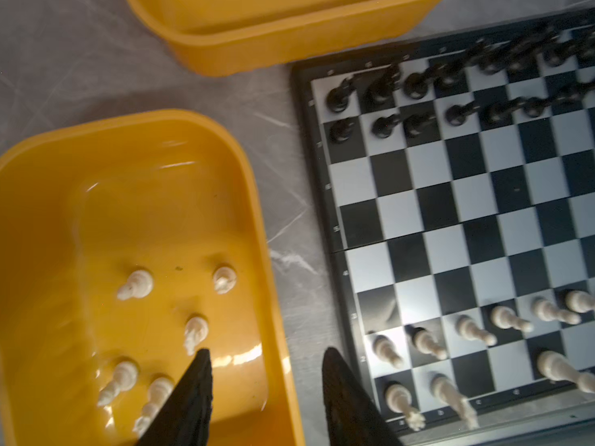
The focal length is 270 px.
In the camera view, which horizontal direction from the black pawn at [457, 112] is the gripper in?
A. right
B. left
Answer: B
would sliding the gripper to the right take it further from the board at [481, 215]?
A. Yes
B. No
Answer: B
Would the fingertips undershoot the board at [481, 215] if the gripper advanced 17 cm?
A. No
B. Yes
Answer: A
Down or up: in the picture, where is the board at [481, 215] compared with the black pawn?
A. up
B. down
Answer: B
